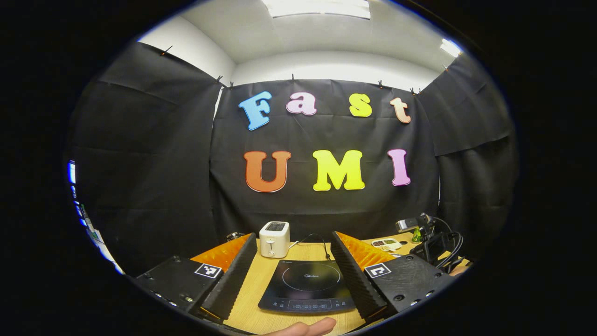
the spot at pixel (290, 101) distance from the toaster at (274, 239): 104cm
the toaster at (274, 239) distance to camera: 59cm
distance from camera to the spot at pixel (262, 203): 93cm
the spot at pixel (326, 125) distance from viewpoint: 101cm
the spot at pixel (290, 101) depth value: 104cm
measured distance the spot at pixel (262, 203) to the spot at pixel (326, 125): 75cm
